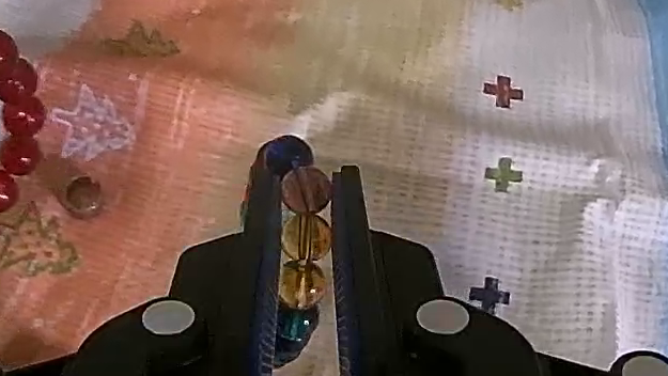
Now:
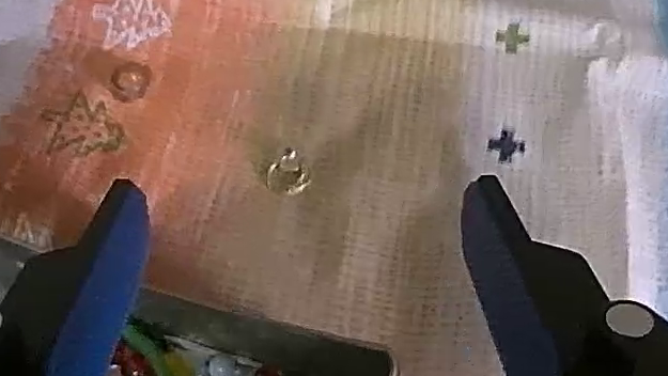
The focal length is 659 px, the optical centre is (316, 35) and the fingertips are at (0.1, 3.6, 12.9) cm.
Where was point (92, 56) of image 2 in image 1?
[48, 164]
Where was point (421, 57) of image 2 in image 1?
[402, 192]
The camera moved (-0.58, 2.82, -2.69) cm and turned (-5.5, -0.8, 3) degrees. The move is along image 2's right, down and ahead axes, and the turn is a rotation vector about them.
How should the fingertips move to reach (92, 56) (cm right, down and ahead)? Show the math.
In image 1: (48, 164)
Lens distortion: too large to triangulate
Estimated depth ≈ 31.8 cm
Right of the camera ≈ -11.3 cm
Down from the camera ≈ 1.0 cm
Offset = (right, down, depth) - fingertips = (-11.3, 1.0, 31.8) - (0.1, 3.6, 12.9) = (-11.4, -2.6, 18.9) cm
Between the fingers? no
